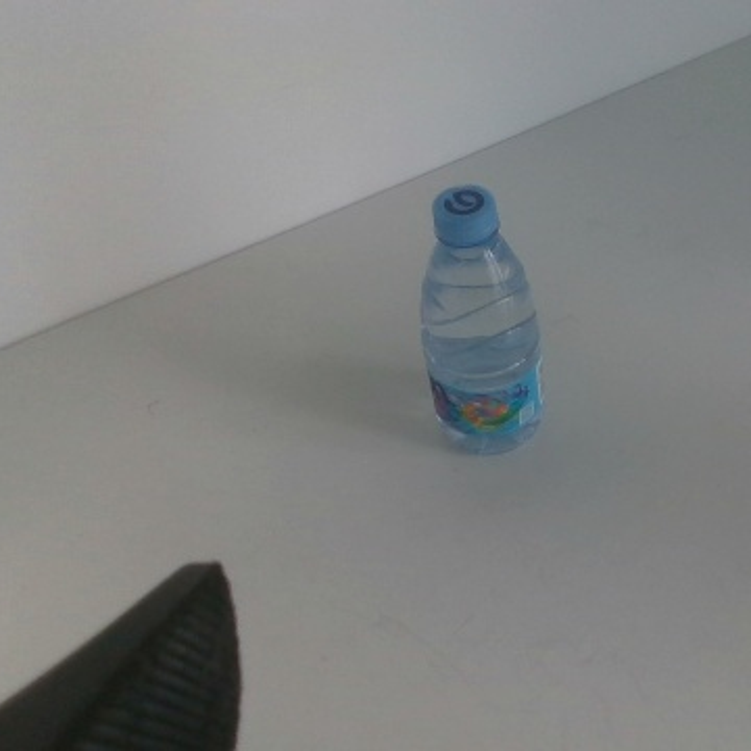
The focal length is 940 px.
the blue cap offset from gripper (L/R)	left 20 millimeters
the bottle seen at <480, 316> distance from fingertips	362 millimeters
the blue cap forward distance from tips along the approach axis	339 millimeters
